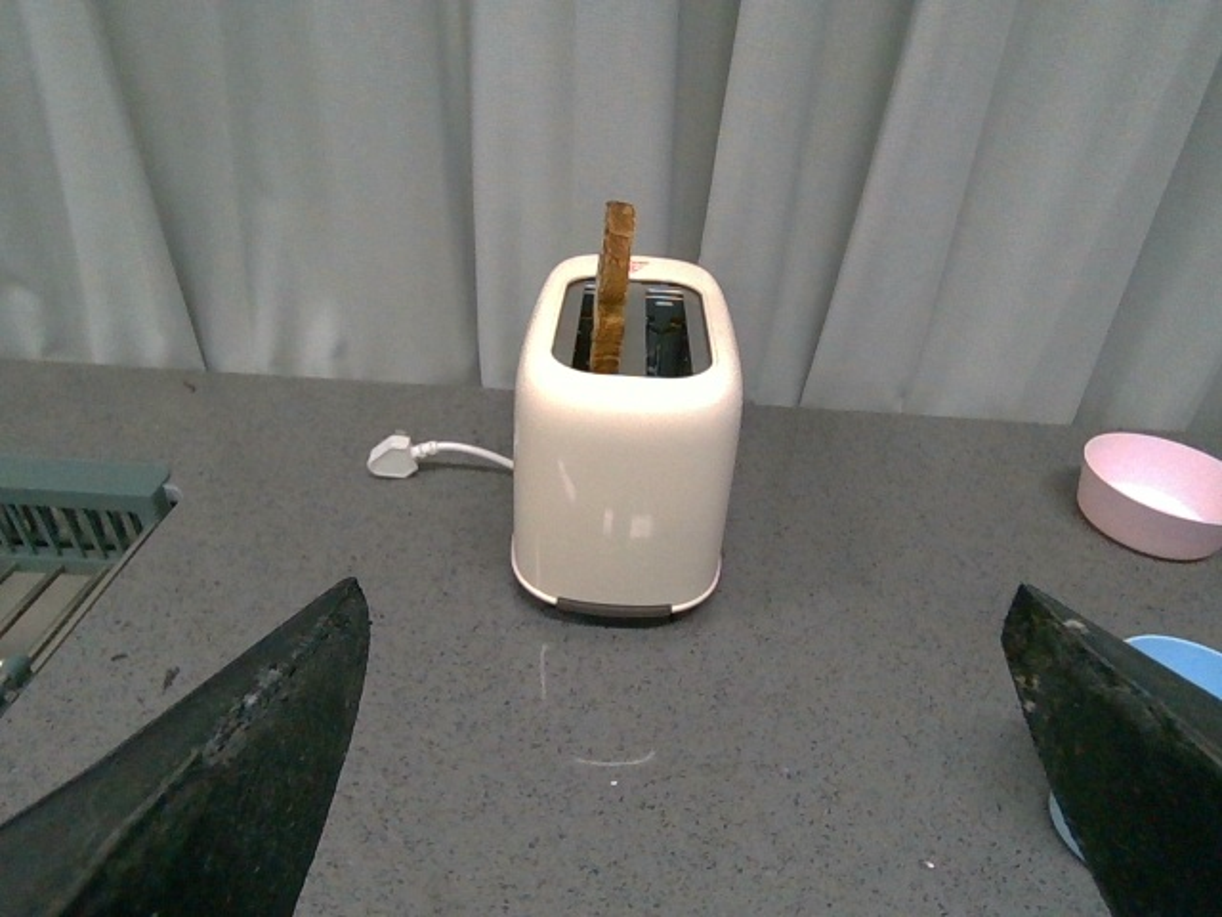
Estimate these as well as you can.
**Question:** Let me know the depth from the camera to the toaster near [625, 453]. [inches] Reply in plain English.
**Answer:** It's roughly 15.9 inches from the lens.

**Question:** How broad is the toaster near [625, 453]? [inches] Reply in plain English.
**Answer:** Approximately 4.8 inches.

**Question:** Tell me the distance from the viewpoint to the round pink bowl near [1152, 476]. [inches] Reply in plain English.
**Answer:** It's 24.9 inches away.

